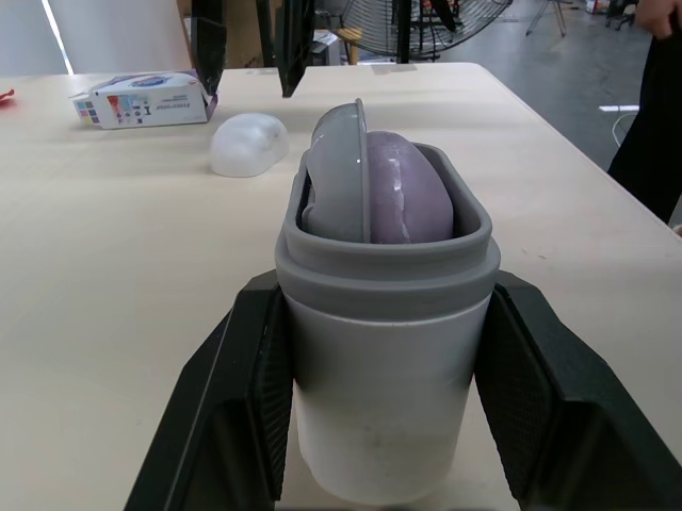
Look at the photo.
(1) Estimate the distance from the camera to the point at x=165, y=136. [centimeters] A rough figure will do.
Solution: 35 centimetres
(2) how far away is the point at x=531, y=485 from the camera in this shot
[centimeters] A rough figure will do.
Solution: 7 centimetres
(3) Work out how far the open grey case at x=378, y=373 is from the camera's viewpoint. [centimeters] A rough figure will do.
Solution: 7 centimetres
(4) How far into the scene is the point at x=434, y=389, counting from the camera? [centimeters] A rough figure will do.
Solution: 8 centimetres
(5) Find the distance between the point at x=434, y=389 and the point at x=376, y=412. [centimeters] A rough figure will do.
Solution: 1 centimetre
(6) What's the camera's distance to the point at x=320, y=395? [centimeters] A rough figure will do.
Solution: 8 centimetres
